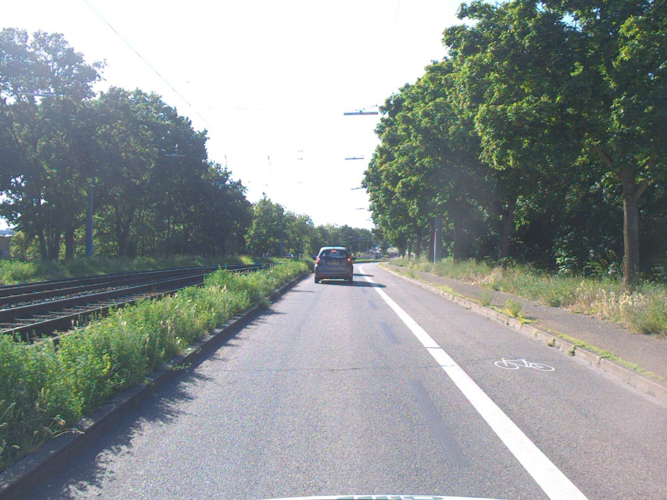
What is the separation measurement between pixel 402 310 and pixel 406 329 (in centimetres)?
382

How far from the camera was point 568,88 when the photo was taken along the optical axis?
13.6m

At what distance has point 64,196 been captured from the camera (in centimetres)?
4286

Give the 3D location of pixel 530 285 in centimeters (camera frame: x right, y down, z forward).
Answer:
(597, 102, 2026)

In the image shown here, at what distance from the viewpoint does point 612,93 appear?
1272 centimetres

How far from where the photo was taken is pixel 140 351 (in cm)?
715

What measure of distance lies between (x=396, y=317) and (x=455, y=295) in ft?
23.6

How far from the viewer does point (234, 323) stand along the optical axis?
12.2 metres

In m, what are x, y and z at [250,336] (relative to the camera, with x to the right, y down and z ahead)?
(-1.40, 1.38, 11.42)

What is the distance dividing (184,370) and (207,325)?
2738mm

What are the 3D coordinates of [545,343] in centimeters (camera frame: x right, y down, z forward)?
(355, 150, 1119)

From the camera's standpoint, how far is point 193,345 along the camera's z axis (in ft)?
30.7

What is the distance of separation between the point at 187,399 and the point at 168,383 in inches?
30.6

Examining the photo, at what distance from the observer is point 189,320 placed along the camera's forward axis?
10016mm

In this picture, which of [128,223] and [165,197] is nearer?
[165,197]

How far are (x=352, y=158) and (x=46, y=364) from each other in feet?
169

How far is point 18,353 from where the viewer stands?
17.2ft

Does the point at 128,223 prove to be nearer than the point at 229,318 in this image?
No

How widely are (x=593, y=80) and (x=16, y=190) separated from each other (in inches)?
1750

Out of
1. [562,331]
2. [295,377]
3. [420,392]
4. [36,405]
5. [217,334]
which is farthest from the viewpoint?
[562,331]

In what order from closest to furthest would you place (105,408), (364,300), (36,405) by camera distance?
(36,405) < (105,408) < (364,300)

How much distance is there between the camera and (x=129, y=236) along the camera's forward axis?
252 feet

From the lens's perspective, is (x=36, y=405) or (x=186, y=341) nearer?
(x=36, y=405)
